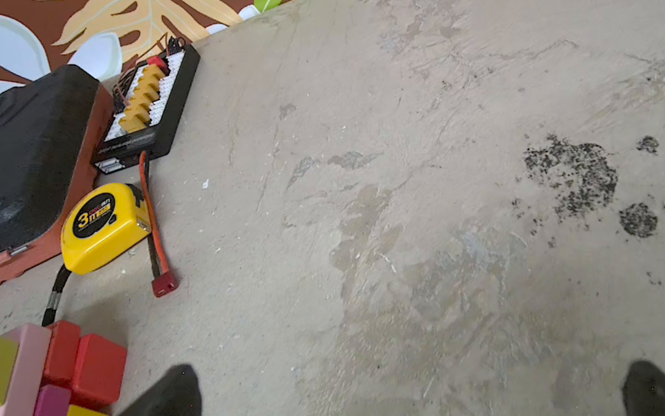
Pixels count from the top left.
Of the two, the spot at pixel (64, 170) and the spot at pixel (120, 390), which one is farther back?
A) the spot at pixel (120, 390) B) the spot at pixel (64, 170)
B
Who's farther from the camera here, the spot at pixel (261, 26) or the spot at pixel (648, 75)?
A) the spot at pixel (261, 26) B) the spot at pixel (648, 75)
A
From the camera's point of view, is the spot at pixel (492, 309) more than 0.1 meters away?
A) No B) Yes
B
